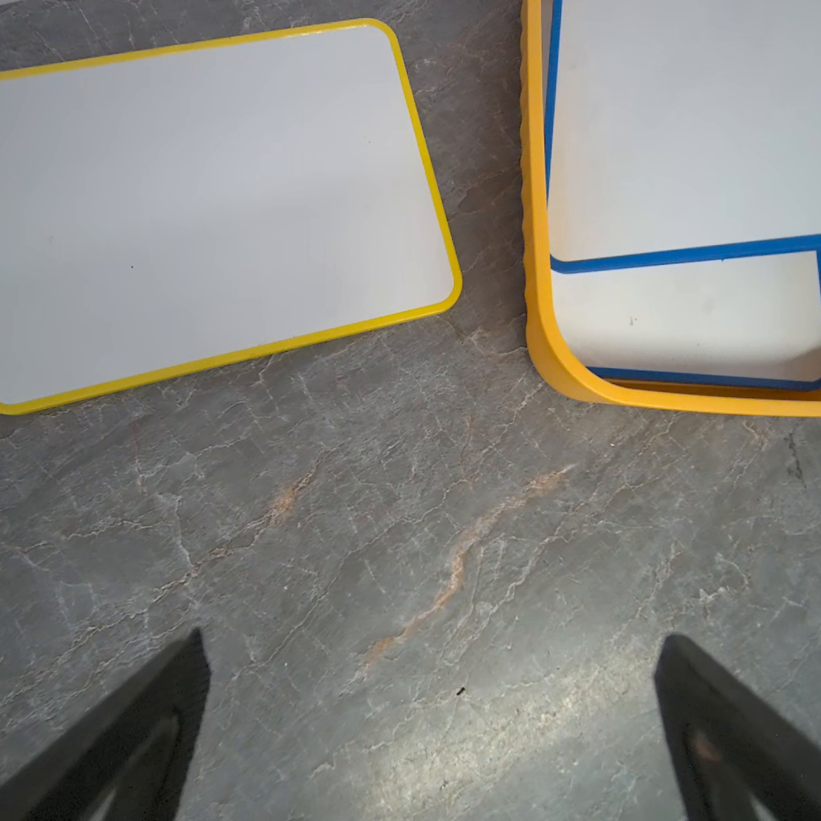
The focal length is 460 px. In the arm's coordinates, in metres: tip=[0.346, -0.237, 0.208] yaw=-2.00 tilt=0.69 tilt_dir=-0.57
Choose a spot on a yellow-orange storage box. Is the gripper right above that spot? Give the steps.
Yellow-orange storage box: at (753, 405)
Going straight down, the gripper lands at: (383, 562)
Gap right in the picture ≈ 0.190 m
Gap up in the picture ≈ 0.079 m
Picture right, in the arm's axes = (cos(yaw), sin(yaw)) = (cos(-2.00), sin(-2.00)) = (-0.416, -0.909)
Picture up, in the arm's axes = (-sin(yaw), cos(yaw)) = (0.909, -0.416)
Move = gap right × picture right + gap up × picture up = 0.190 × (-0.416, -0.909) + 0.079 × (0.909, -0.416) = (-0.007, -0.206) m
Goal = tip + move = (0.346, -0.237) + (-0.007, -0.206) = (0.339, -0.443) m
Length of the move = √((-0.007)² + (-0.206)²) = 0.206 m
Lined up (within 0.02 m)? 0.206 ≥ 0.02, so no
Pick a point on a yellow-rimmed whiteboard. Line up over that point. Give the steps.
Yellow-rimmed whiteboard: at (196, 213)
Going straight down, the gripper lands at: (383, 562)
Gap right in the picture ≈ -0.126 m
Gap up in the picture ≈ 0.205 m
Picture right, in the arm's axes = (cos(yaw), sin(yaw)) = (cos(-2.00), sin(-2.00)) = (-0.416, -0.909)
Picture up, in the arm's axes = (-sin(yaw), cos(yaw)) = (0.909, -0.416)
Move = gap right × picture right + gap up × picture up = -0.126 × (-0.416, -0.909) + 0.205 × (0.909, -0.416) = (0.239, 0.029) m
Goal = tip + move = (0.346, -0.237) + (0.239, 0.029) = (0.585, -0.208) m
Length of the move = √(0.239² + 0.029²) = 0.241 m
Lined up already (within 0.02 m)? 0.241 ≥ 0.02, so no
